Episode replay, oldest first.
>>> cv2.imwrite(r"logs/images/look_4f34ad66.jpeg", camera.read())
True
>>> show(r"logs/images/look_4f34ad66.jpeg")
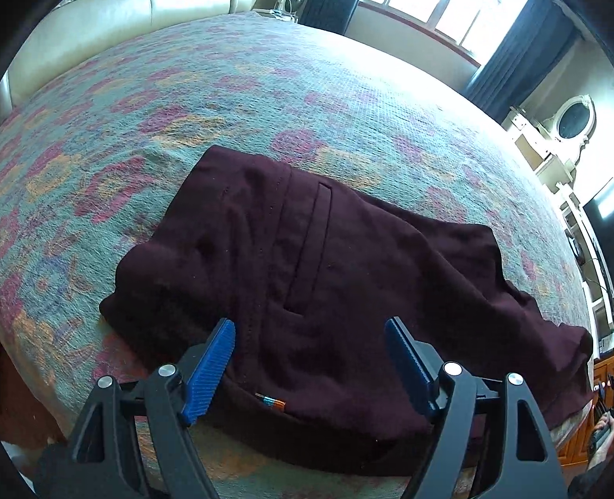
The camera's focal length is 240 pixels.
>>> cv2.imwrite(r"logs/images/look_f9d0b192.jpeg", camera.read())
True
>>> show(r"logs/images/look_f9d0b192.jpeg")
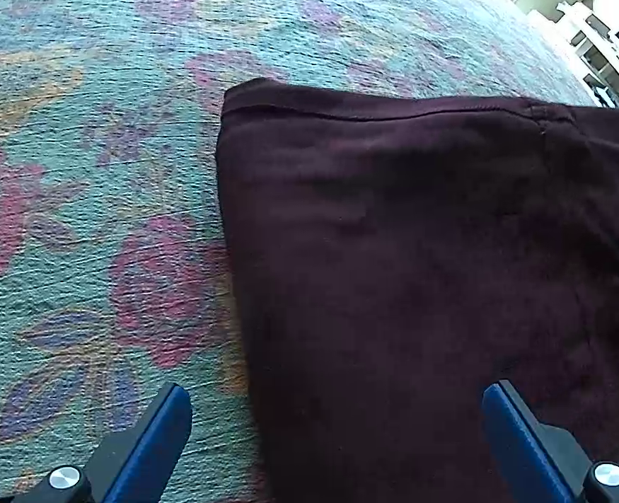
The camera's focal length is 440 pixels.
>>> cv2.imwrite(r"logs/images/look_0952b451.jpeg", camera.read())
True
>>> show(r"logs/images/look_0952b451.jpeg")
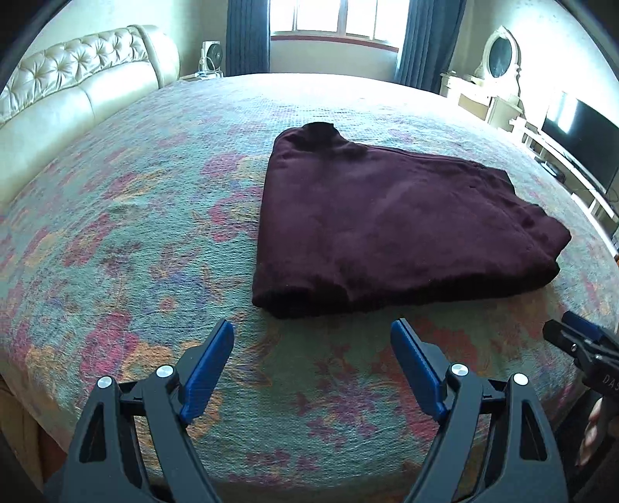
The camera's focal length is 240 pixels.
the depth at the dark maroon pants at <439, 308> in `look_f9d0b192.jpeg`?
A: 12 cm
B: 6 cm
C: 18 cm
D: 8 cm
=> C
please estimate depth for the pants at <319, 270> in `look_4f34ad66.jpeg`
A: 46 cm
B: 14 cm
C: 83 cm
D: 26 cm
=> B
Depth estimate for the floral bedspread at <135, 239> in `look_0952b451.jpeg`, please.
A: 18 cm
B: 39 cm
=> A
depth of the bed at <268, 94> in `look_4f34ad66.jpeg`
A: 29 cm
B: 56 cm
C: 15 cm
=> A
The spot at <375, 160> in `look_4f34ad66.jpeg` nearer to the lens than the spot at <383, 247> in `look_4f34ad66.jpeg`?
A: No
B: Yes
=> A
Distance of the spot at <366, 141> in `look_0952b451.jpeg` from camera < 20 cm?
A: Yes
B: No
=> B
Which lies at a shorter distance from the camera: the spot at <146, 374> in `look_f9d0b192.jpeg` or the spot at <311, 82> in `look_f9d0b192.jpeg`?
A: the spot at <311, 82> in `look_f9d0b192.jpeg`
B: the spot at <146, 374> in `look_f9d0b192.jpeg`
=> B
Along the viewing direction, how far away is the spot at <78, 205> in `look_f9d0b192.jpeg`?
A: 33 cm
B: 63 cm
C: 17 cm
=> C
